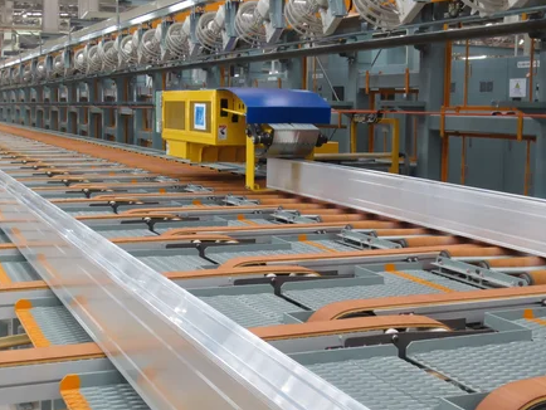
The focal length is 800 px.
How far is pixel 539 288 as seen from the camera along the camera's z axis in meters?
2.74

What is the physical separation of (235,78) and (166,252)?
33.5 feet

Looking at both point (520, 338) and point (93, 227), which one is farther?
point (93, 227)

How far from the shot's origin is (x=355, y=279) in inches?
116

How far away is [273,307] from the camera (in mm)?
2623

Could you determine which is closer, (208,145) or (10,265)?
(10,265)

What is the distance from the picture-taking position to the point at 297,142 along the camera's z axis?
555 cm

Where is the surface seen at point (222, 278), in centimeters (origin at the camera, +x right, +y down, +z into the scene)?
(-18, 27, 291)

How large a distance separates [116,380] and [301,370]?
0.94 metres

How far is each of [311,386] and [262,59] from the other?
242 inches

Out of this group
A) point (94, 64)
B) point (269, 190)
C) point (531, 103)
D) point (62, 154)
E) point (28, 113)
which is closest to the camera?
point (269, 190)

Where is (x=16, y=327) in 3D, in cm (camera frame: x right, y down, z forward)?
(-125, 60, 396)

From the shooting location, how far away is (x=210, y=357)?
5.23 ft

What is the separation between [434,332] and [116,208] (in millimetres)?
2906

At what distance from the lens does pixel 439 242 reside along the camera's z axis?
380 cm

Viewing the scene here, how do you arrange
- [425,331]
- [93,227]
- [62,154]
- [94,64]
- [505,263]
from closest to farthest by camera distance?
[425,331] < [505,263] < [93,227] < [62,154] < [94,64]

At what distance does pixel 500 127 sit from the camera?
303 inches

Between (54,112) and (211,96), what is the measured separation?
14.4 meters

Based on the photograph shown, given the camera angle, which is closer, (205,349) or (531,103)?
(205,349)

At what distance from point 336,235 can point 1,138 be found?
9620mm

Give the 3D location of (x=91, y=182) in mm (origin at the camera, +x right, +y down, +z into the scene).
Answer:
(-1372, -167, 6089)

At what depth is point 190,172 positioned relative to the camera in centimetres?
697

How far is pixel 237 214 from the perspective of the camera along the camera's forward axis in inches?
182
